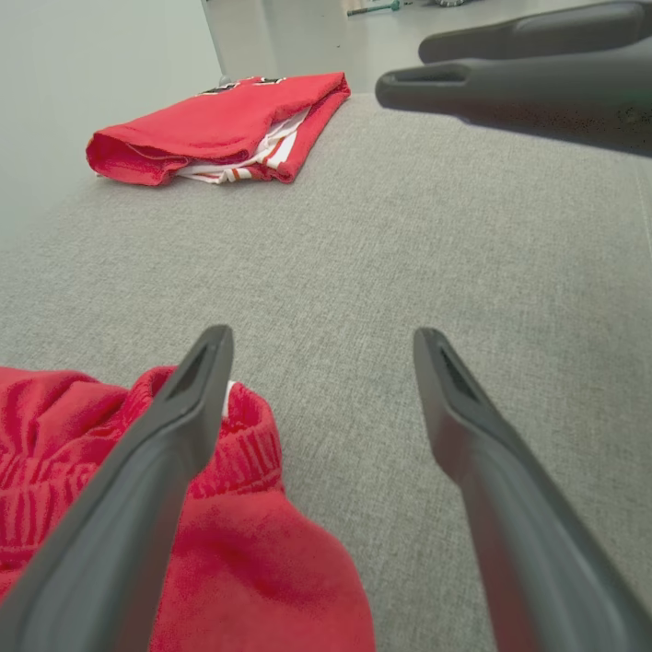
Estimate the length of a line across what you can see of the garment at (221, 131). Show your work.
Physical span: about 19.4 cm
Edges: (91, 139), (323, 126)
Span in pixels = sqrt((323 - 91)^2 + (139 - 126)^2) = 232 px
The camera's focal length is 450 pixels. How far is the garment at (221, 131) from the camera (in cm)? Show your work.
Depth = focal length * physical span / span in pixels = 450 * 19.4 / 232 = 37.6 cm
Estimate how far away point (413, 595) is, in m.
0.138
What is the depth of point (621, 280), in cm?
23.2
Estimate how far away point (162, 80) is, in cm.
85.8
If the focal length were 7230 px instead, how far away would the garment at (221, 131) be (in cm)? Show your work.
Depth = focal length * physical span / span in pixels = 7230 * 19.4 / 232 = 604.6 cm
